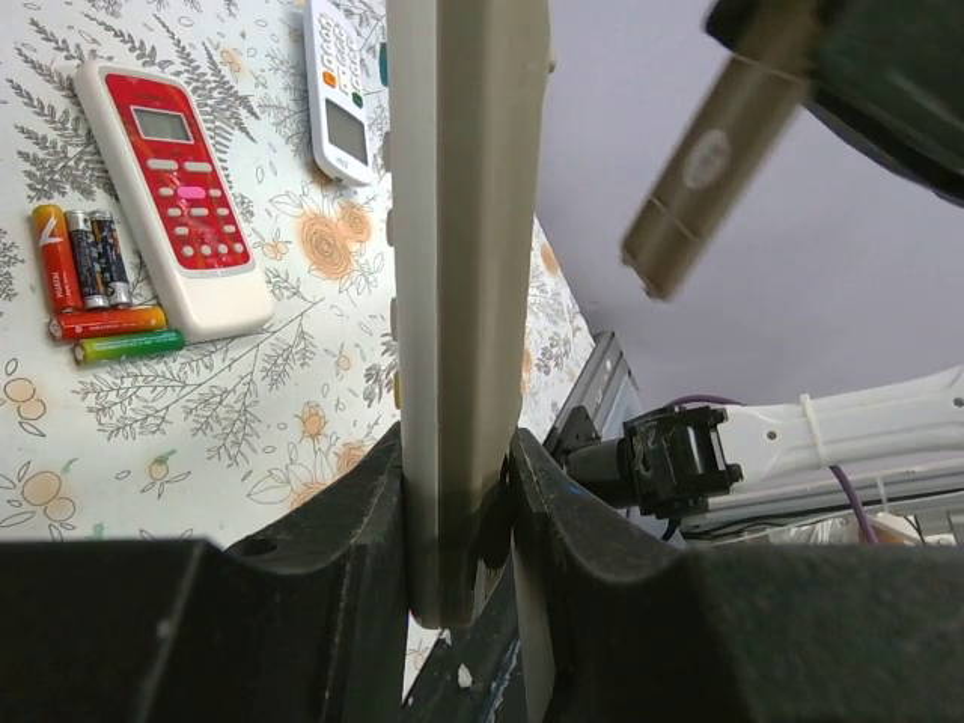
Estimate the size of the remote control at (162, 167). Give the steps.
Actual size ≈ 13.2 cm
Edges: (123, 68), (230, 335)
Size in pixels = √((230 − 123)² + (335 − 68)²) = 288 px
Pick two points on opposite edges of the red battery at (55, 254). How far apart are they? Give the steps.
Actual size ≈ 4.3 cm
Edges: (45, 206), (68, 310)
Size in pixels = √((68 − 45)² + (310 − 206)²) = 107 px
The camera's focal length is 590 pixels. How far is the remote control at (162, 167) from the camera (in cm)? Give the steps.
Depth = focal length × actual size / size in pixels = 590 × 13.2 / 288 = 27.0 cm
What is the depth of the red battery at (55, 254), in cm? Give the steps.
Depth = focal length × actual size / size in pixels = 590 × 4.3 / 107 = 23.7 cm
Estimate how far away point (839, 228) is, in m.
0.631
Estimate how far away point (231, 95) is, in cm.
34.3
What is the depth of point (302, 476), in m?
0.306
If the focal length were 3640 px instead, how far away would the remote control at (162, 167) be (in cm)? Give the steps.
Depth = focal length × actual size / size in pixels = 3640 × 13.2 / 288 = 166.8 cm
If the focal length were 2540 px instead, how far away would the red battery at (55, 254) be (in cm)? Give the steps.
Depth = focal length × actual size / size in pixels = 2540 × 4.3 / 107 = 102.1 cm
